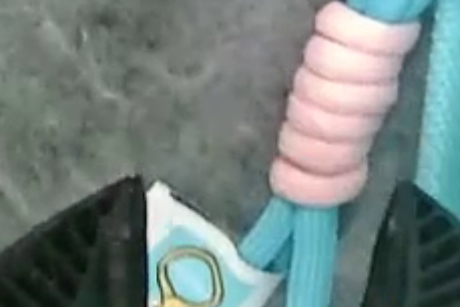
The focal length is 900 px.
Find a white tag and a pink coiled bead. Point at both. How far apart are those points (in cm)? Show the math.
White tag: at (207, 293), depth: about 15.3 cm
Pink coiled bead: at (354, 57), depth: about 13.5 cm
Offset across the image: about 4.6 cm
Depth offset = 15.3 - 13.5 = 1.8 cm
Distance = sqrt(offset across the image^2 + depth offset^2) = sqrt(4.6^2 + 1.8^2) = 4.9 cm
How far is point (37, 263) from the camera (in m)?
0.110
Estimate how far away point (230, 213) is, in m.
0.153
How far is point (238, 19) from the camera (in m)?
0.141
